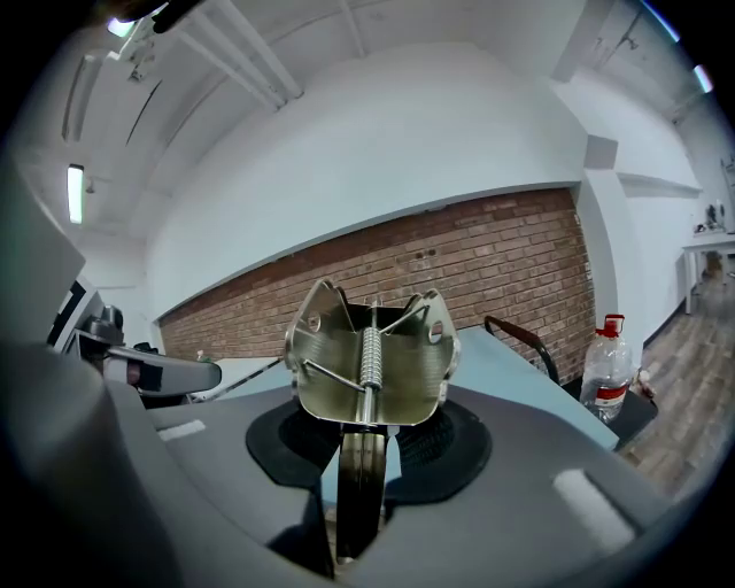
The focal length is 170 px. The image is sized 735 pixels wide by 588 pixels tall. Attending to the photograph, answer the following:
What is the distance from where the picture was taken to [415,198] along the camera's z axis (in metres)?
0.760

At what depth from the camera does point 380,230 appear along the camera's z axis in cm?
94.1

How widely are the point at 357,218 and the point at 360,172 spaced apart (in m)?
0.267

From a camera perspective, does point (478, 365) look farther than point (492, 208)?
No

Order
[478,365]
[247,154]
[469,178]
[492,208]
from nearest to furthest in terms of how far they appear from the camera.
[478,365] → [469,178] → [492,208] → [247,154]

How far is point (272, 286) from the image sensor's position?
114.5 cm

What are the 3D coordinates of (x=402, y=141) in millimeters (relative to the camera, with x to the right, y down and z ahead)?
(183, -803, 752)

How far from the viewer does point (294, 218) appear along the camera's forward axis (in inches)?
36.48

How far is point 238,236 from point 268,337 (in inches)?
30.84

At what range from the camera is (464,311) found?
848 mm

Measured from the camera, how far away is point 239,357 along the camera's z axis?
4.231 ft

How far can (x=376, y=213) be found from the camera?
0.811 meters

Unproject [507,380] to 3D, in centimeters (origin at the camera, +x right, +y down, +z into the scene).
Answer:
(36.9, 24.0, 35.7)

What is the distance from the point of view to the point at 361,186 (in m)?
0.822

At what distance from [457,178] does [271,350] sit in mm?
1613

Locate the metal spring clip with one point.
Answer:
[368, 362]

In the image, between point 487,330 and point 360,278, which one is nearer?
point 487,330

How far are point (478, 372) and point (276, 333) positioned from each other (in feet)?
4.043
